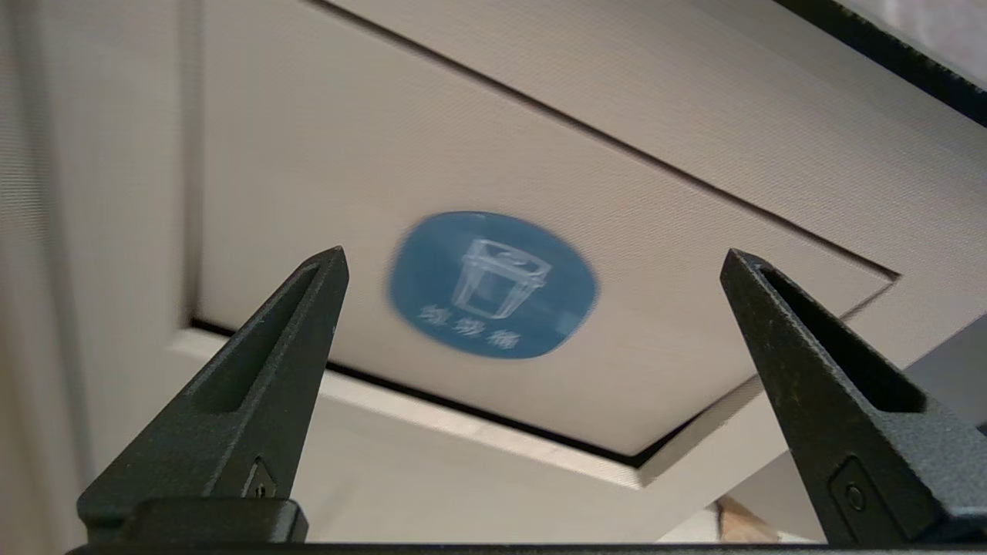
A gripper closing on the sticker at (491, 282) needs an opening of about 92 millimeters.
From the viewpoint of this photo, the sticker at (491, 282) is 223 millimeters away.
